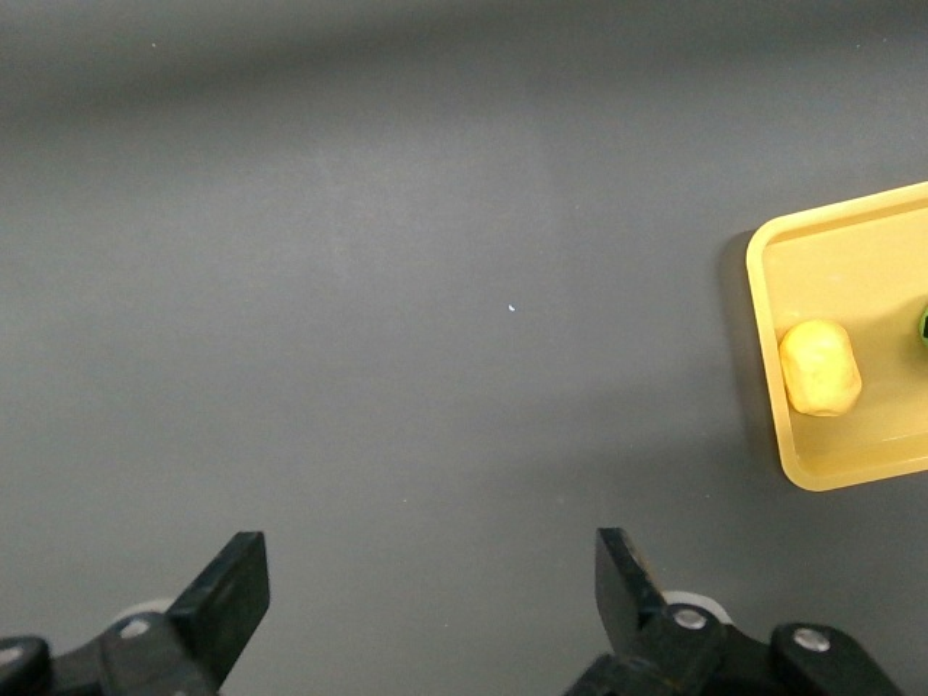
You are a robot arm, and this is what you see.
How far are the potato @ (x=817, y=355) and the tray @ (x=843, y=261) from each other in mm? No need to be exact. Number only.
110
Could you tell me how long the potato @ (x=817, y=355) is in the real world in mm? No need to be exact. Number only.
86
